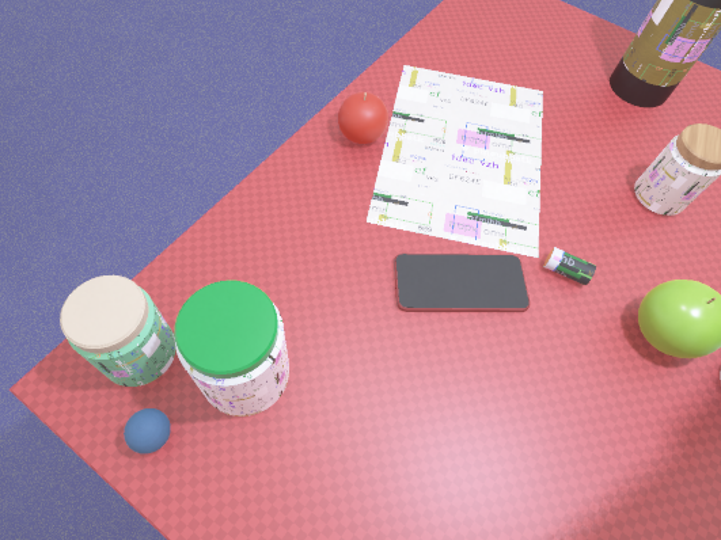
estimated depth of the ball located at [147, 430] (inches): 17.3
the battery located at [570, 266] z-depth (inches): 22.6
the jar located at [118, 330] camera depth (inches): 16.2
more distant: the spot at [285, 6] or the spot at [481, 147]: spot at [285, 6]
the spot at [281, 140] z-depth (inches): 66.6
